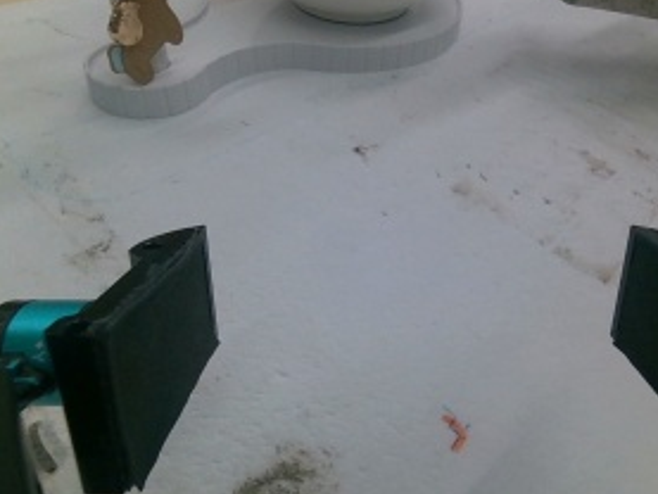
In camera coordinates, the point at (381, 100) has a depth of 27.4 cm.
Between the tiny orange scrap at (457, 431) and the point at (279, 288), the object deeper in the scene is the point at (279, 288).
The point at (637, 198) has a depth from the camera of 22.8 cm.
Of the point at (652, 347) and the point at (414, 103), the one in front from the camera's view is the point at (652, 347).
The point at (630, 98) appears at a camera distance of 29.5 cm.
